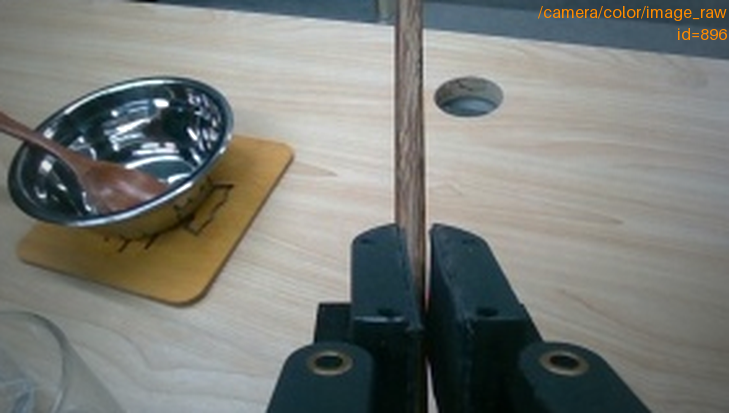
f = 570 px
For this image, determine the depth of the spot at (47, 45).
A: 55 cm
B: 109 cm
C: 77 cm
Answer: A
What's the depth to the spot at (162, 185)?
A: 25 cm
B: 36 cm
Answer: B
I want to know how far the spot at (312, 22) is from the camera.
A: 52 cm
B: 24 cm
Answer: A
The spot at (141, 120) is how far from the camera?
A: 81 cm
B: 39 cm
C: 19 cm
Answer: B
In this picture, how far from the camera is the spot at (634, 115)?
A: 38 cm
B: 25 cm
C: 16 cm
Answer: A
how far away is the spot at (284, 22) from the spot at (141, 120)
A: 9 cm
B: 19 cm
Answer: B
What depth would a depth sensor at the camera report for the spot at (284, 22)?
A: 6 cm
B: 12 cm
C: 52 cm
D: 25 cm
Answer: C
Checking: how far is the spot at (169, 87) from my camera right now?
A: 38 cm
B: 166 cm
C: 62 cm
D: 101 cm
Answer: A
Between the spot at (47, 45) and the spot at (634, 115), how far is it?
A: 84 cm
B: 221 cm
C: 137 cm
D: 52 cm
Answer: D
